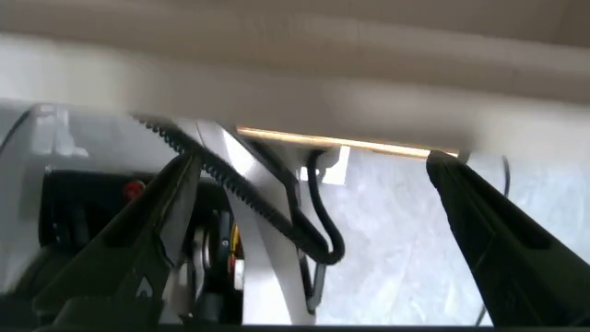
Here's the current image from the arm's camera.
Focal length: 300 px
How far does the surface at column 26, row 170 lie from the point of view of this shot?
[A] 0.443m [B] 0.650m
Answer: [A]
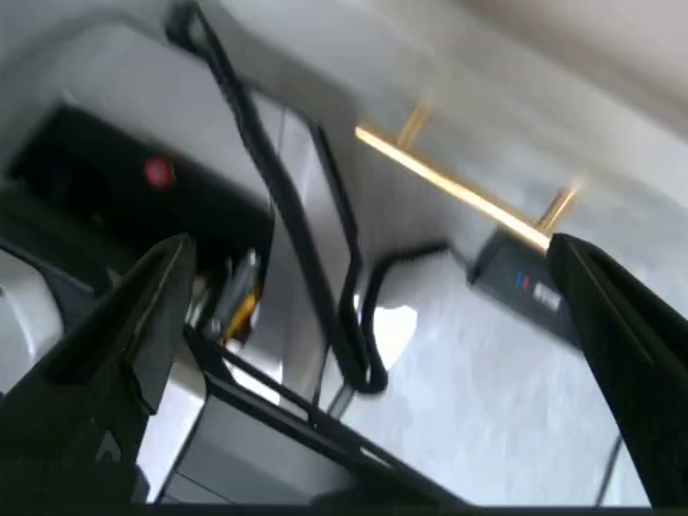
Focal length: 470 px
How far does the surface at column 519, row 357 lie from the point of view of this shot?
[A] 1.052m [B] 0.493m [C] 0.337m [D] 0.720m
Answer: [D]
